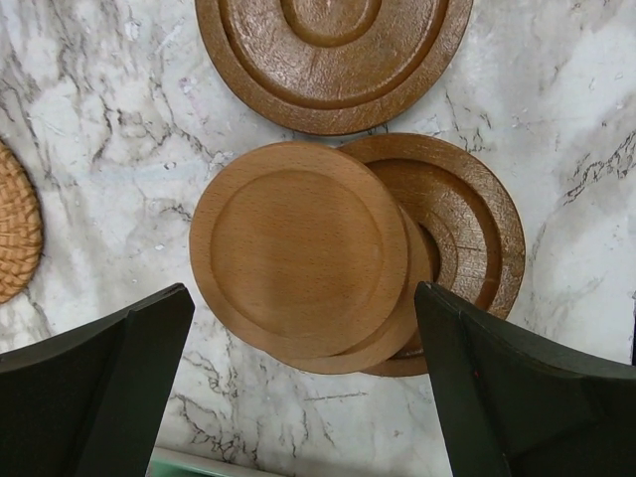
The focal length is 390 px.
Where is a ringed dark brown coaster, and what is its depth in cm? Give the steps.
Pixel: (323, 67)
Opposite edges: (217, 67), (445, 67)
Apparent size = 445 - 217 = 228 px
Real size ~ 9.3 cm
Distance = focal length * real size / apparent size = 390 * 9.3 / 228 = 15.9 cm
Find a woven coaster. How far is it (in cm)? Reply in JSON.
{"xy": [21, 221], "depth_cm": 19.2}
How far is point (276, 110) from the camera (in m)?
0.164
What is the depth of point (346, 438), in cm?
20.3
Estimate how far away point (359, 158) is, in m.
0.161
